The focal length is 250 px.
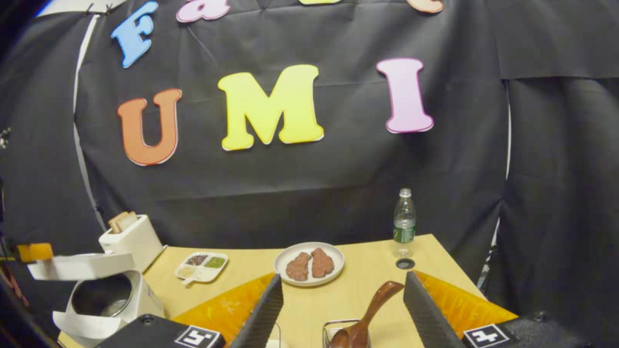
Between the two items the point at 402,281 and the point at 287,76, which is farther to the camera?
the point at 287,76

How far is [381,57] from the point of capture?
2.597ft

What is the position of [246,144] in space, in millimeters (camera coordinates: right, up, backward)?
(-222, 119, -844)

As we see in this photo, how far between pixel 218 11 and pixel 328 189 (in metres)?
0.93

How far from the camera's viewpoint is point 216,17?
29.23 inches

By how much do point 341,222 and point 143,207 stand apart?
0.81 meters

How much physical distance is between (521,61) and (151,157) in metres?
1.52

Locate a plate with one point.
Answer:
(309, 265)

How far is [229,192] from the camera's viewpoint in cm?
85.5

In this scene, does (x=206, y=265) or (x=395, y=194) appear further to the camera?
(x=395, y=194)

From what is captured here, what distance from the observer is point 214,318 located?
86 mm

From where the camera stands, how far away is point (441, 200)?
2.731 ft

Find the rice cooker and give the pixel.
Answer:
(105,298)

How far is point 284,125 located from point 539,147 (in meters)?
0.94

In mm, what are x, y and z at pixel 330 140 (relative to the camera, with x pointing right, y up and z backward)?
(72, 130, -832)

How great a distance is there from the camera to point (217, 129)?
0.83 m

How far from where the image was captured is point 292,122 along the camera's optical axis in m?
0.84

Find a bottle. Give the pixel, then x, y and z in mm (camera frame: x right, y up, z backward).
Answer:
(403, 216), at (246, -126, -608)

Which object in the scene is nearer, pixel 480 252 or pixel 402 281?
pixel 402 281

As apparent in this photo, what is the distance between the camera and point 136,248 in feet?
2.06
